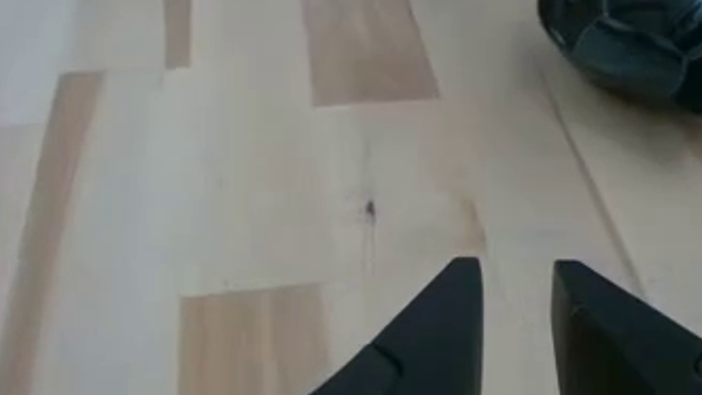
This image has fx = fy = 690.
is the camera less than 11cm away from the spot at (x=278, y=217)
No.
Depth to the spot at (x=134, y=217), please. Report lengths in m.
About 0.218m.
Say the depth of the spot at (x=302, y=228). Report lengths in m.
About 0.215m.
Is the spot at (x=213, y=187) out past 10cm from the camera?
Yes.
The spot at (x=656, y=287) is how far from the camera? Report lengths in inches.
About 7.8in.
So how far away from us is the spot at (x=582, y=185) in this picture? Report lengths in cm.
About 22.6cm.
